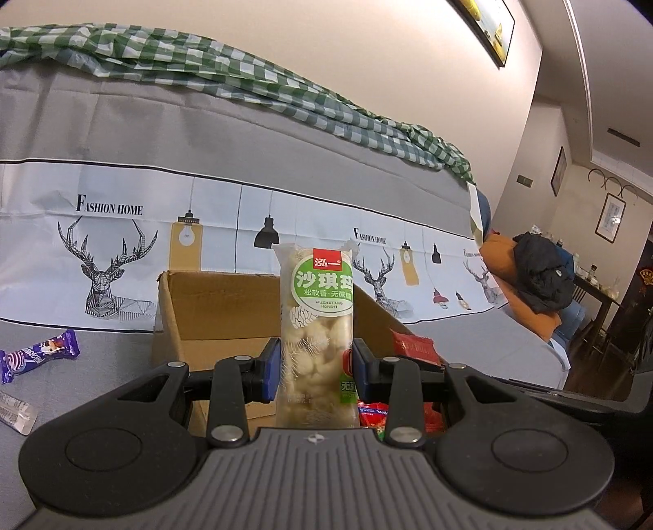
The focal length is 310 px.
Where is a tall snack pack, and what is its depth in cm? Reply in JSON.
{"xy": [316, 326], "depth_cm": 15.0}
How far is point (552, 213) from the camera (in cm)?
315.9
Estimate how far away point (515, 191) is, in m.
2.55
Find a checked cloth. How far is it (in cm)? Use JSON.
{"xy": [245, 69], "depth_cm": 51.5}
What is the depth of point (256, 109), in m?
0.54
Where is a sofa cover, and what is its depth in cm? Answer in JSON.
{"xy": [204, 143], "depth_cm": 49.7}
